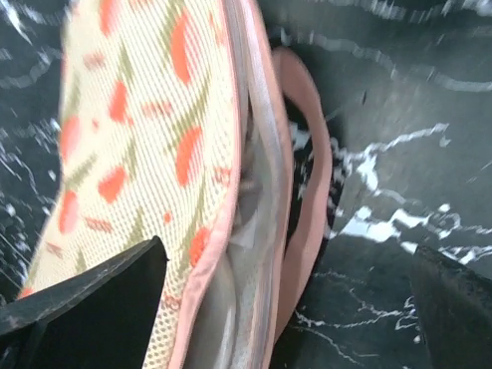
Prompt: After a 200 mm push forward along its pointing axis, is the end effector still shy of the pink strap at [300, 92]?
Response: No.

Prompt: How far sideways must you move the gripper to be aligned with the pink strap at [300, 92]? Use mm. Roughly is fine.
Response: Right by 6 mm.

